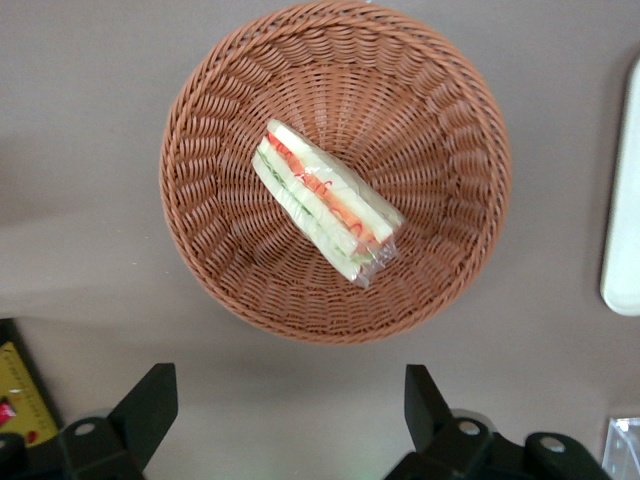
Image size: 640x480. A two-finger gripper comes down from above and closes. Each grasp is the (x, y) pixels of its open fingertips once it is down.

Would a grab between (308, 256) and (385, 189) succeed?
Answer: Yes

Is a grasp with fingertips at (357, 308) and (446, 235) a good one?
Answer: No

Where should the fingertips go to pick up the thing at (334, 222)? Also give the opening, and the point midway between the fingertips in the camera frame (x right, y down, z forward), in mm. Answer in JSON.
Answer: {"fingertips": [[316, 260], [365, 178]], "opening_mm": 73, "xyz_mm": [13, -18, 286]}

